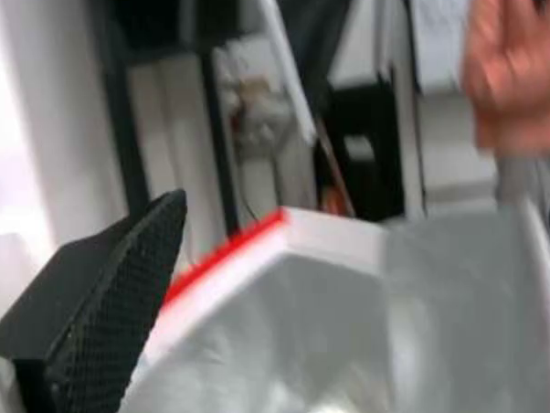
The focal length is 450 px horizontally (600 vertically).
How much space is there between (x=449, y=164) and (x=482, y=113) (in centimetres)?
161.8

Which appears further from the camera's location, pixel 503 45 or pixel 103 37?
pixel 503 45

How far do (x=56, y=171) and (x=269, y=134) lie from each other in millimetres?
1204

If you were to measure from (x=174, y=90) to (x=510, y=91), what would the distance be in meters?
0.893

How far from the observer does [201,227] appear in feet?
4.280

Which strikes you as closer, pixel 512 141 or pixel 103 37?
pixel 103 37

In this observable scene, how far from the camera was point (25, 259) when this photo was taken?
829 mm

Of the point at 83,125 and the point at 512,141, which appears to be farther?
the point at 512,141

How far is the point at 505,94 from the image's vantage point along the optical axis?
1.114m

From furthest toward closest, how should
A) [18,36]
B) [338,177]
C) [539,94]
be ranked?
[338,177] → [539,94] → [18,36]

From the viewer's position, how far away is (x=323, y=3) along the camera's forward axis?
1.183 m

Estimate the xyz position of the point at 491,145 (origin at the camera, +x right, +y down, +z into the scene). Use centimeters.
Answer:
(63.1, -13.2, 122.0)

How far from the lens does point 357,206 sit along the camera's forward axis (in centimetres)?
279.5

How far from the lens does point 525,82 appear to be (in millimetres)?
1094

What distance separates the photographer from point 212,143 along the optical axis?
1.370 metres

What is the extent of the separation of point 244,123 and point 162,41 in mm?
1034

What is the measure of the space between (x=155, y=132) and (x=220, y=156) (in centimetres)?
28.9

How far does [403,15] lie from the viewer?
7.857 ft

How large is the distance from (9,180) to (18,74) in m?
0.139

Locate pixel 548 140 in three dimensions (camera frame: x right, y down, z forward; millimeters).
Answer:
(763, -137, 1143)

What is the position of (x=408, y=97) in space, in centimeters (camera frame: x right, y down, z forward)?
(81.4, -49.5, 259.2)

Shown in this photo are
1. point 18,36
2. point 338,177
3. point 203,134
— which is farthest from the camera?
point 338,177

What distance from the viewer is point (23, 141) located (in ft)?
2.559
